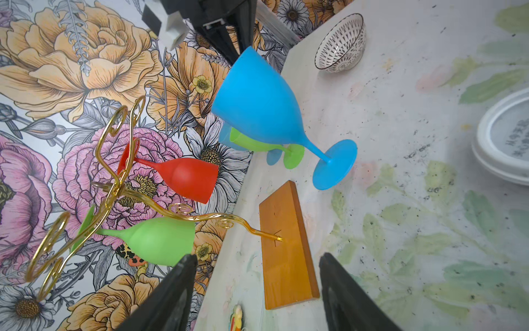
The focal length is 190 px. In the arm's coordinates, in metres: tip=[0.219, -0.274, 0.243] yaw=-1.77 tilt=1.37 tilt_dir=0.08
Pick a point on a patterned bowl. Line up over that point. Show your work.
Patterned bowl: at (342, 60)
Going straight down, the gripper lands at: (437, 306)
Error right in the picture ≈ 0.071 m (measured parallel to the ground, though from here the point appears left of the landing spot)
Error up in the picture ≈ 0.360 m
Picture right, in the arm's axes = (cos(yaw), sin(yaw)) = (cos(-1.77), sin(-1.77)) = (-0.198, -0.980)
Picture up, in the arm's axes = (-sin(yaw), cos(yaw)) = (0.980, -0.198)
Move = error right × picture right + error up × picture up = 0.071 × (-0.198, -0.980) + 0.360 × (0.980, -0.198) = (0.339, -0.141) m
Target = tip + move = (0.219, -0.274) + (0.339, -0.141) = (0.558, -0.415) m
Length of the move = √(0.339² + (-0.141)²) = 0.367 m
Lined up before moving (within 0.02 m)? 0.367 ≥ 0.02, so no
